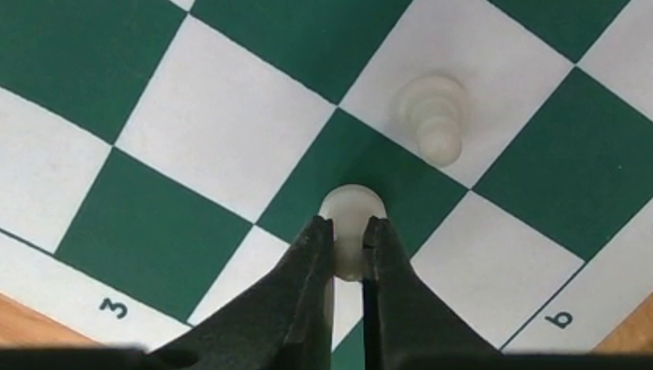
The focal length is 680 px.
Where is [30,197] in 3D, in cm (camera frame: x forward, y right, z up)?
(16.5, -6.9, -0.3)

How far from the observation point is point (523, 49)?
139 millimetres

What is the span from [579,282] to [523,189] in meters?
0.03

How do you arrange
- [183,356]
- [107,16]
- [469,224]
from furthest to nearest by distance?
[469,224], [107,16], [183,356]

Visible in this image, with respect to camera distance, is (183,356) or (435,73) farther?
(435,73)

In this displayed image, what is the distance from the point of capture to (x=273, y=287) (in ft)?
0.34

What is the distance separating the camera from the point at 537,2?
0.439 ft

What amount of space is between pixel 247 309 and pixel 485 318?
0.323ft

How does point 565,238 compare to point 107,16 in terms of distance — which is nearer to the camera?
point 107,16

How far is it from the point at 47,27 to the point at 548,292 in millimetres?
132

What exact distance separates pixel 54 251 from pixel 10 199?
17mm

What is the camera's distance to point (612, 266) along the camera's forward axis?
0.17 m

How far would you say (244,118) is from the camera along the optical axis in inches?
5.97

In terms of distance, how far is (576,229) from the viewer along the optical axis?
161mm

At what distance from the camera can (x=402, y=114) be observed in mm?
147

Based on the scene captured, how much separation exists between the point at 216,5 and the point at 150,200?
0.05 metres

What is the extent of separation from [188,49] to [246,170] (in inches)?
1.21

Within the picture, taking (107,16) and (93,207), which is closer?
(107,16)

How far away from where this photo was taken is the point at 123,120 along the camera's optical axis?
0.15m

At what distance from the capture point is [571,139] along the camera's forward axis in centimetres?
14.9

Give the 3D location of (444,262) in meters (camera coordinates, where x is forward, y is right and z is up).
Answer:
(0.168, 0.030, -0.019)

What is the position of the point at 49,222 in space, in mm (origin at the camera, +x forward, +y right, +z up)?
(169, -66, -9)

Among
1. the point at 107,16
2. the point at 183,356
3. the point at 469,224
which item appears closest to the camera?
the point at 183,356
